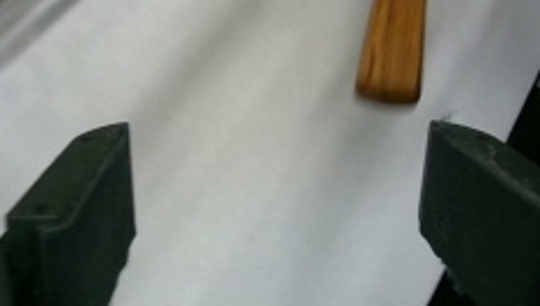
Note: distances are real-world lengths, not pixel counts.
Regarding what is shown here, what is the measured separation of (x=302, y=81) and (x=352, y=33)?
0.04 m

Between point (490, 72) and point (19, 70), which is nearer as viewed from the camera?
point (19, 70)

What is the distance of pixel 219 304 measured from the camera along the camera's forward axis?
20.9cm

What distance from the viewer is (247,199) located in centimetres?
22.7

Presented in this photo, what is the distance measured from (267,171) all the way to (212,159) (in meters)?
0.03

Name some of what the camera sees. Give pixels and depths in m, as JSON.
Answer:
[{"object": "handle", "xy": [396, 8], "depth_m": 0.158}]

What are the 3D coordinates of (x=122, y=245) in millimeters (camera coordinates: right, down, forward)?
(-28, 17, 93)

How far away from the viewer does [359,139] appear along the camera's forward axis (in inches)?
9.83

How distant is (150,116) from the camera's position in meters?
0.23

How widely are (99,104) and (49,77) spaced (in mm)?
27

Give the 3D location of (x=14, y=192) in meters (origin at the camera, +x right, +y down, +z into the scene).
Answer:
(-0.107, 0.016, 0.203)

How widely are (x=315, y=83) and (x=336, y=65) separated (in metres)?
0.02

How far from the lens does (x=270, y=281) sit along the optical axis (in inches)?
8.56

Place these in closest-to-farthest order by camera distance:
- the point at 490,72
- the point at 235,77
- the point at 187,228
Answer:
the point at 187,228, the point at 235,77, the point at 490,72

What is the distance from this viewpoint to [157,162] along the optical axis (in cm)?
22.2

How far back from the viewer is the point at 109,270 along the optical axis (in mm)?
85

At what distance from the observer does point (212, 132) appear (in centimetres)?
23.3

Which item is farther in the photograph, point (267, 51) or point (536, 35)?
point (536, 35)
